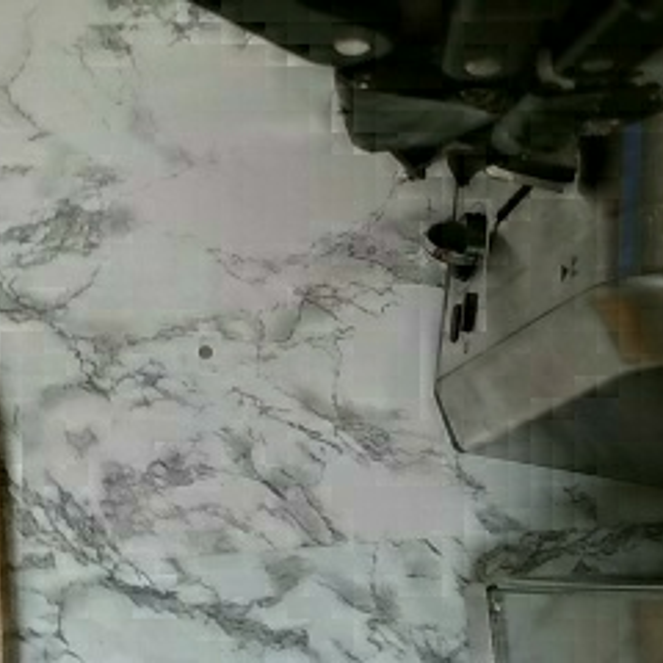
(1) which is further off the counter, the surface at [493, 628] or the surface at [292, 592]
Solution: the surface at [493, 628]
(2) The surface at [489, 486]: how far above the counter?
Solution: about 0 cm
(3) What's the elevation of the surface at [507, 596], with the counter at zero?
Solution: about 7 cm
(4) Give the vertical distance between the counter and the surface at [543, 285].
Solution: about 13 cm
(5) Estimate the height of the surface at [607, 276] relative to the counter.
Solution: about 16 cm
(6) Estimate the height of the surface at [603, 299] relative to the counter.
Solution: about 15 cm
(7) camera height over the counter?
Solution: about 37 cm
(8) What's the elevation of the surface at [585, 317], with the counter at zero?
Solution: about 14 cm
